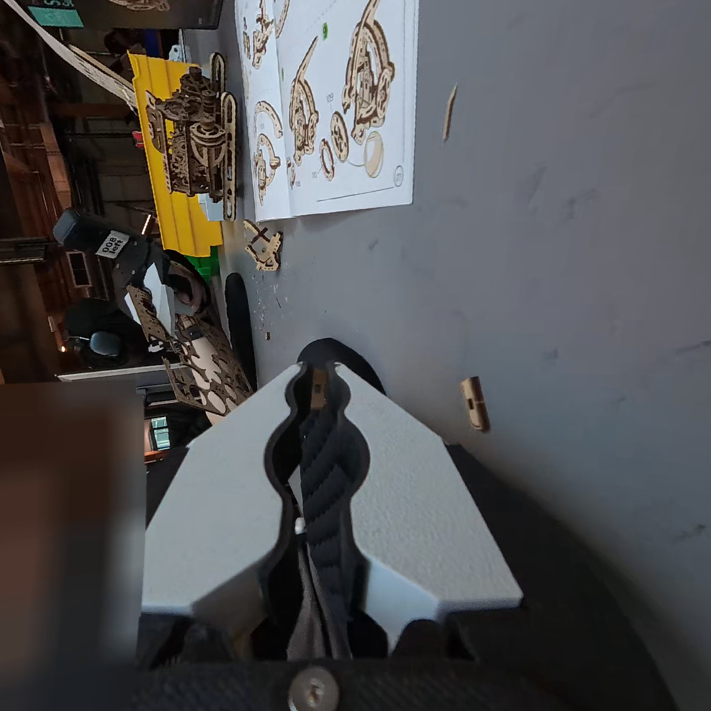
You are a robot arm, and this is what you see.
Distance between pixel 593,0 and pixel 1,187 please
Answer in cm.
approximately 585.1cm
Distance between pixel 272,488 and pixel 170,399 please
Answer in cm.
approximately 109.0cm
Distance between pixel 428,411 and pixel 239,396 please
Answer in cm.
approximately 43.3cm
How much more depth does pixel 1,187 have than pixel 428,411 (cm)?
approximately 413.2cm
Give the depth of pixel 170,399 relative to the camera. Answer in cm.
approximately 105.8cm
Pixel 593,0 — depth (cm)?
approximately 8.5cm
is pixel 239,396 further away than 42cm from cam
yes
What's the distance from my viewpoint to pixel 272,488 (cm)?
approximately 8.1cm
